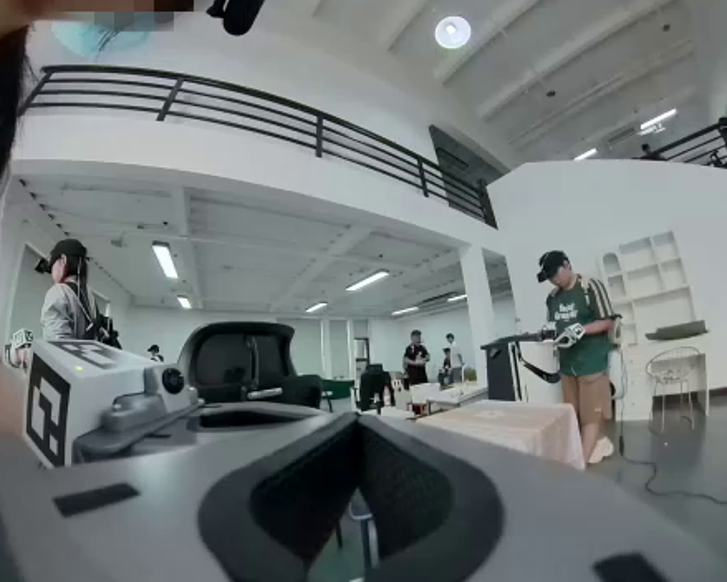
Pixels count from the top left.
[request] how much further back is the surface at (507, 390) compared to the surface at (206, 375)
(A) 1.08 m (B) 1.54 m (C) 2.21 m
[reply] (B)
[request] From the camera, how far is the surface at (426, 113)?
(A) 3.31 m (B) 2.24 m (C) 4.90 m (D) 1.52 m
[reply] (A)
[request] Answer this for the image: the surface at (441, 223) closer to the camera than the surface at (307, 123)?
(A) No (B) Yes
[reply] (A)
[request] Which is closer: the surface at (464, 204), the surface at (284, 123)?
(A) the surface at (284, 123) (B) the surface at (464, 204)
[reply] (A)
[request] Could you tell me how far apart the surface at (284, 123) and the surface at (307, 123) really are?
(A) 0.48 m (B) 0.24 m (C) 0.12 m
[reply] (B)
